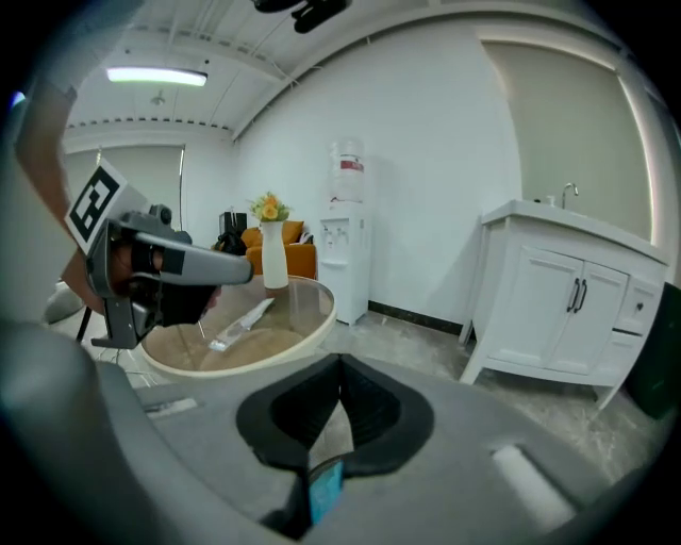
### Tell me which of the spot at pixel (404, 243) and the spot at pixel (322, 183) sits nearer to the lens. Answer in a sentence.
Between the spot at pixel (404, 243) and the spot at pixel (322, 183), the one that comes first in depth is the spot at pixel (404, 243).

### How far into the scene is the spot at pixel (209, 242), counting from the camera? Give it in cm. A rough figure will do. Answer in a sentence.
By my estimate, the spot at pixel (209, 242) is 257cm from the camera.

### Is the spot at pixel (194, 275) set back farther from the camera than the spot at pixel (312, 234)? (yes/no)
No.

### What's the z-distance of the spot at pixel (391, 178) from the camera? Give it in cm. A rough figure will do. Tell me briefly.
The depth at the spot at pixel (391, 178) is 104cm.

